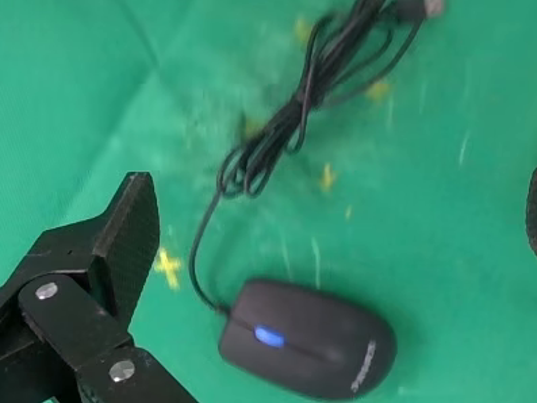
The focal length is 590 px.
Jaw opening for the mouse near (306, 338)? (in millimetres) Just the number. 58
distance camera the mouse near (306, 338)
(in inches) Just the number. 13.1
